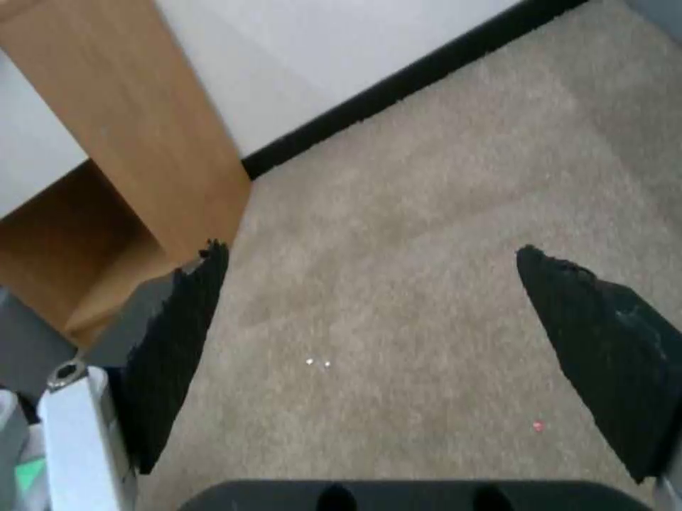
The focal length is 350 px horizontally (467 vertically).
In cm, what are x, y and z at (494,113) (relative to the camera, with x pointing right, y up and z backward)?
(26.7, 18.7, -60.0)

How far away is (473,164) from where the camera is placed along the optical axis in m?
0.554

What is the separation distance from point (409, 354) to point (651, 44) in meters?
0.516

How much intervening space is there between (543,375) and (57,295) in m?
0.951

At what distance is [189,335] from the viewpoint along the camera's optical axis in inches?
3.80

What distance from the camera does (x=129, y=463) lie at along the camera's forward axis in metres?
0.074

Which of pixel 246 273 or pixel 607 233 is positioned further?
pixel 246 273

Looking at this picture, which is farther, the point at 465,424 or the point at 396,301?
the point at 396,301

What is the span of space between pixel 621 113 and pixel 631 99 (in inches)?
1.02

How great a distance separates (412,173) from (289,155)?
37.0 centimetres

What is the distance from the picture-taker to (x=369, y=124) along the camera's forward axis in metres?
0.786

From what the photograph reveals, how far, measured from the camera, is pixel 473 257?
0.453 metres

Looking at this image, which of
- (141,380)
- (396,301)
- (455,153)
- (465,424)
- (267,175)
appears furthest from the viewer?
(267,175)

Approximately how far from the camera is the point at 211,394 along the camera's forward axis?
0.541m

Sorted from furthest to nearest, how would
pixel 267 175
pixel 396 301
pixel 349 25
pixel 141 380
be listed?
pixel 267 175
pixel 349 25
pixel 396 301
pixel 141 380

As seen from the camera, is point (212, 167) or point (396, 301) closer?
point (396, 301)

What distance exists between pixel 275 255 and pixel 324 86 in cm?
32.0

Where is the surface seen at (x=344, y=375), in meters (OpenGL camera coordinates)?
(0.003, -0.115, -0.445)

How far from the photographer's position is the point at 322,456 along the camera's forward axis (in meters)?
0.397

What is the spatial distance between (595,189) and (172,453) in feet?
2.096

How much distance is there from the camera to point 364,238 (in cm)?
57.8

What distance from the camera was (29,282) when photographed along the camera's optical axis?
73.4 cm

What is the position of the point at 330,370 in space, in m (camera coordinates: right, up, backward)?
(-0.015, -0.113, -0.459)
